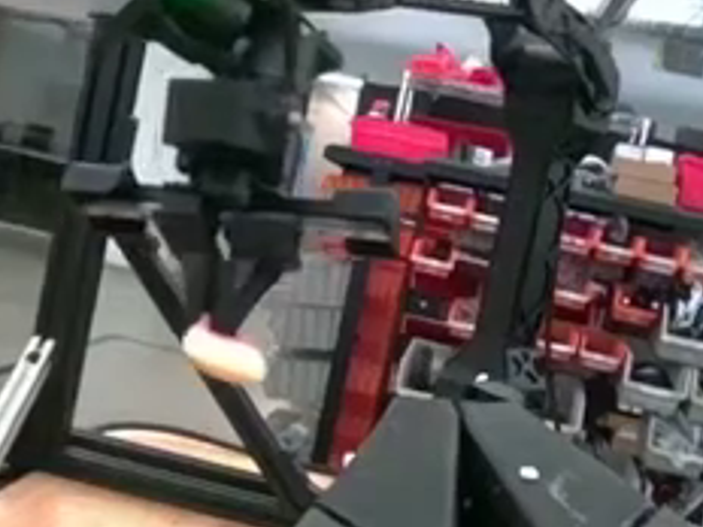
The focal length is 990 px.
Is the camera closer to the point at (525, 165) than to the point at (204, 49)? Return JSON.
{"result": false}
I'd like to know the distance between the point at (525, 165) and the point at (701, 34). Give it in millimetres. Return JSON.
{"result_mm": 4190}
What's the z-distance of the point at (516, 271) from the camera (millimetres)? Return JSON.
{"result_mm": 738}
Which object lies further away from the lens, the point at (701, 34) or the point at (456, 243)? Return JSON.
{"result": "point at (701, 34)"}
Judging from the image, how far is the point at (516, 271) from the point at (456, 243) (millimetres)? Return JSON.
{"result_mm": 1691}
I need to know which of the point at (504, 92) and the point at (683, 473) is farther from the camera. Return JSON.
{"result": "point at (683, 473)"}
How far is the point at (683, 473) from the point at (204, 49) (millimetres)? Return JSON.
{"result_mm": 1888}
